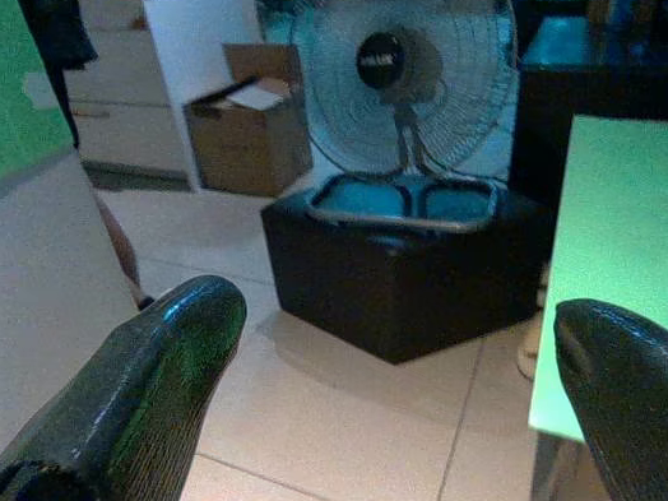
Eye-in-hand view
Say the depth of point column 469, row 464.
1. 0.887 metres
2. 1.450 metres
1
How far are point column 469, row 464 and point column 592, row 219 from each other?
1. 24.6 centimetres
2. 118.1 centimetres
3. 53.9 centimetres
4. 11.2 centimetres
3
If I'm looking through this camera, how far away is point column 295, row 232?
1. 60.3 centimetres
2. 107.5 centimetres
2
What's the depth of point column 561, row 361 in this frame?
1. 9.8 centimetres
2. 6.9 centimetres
1
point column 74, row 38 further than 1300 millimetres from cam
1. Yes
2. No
2
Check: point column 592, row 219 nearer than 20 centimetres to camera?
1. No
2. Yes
1
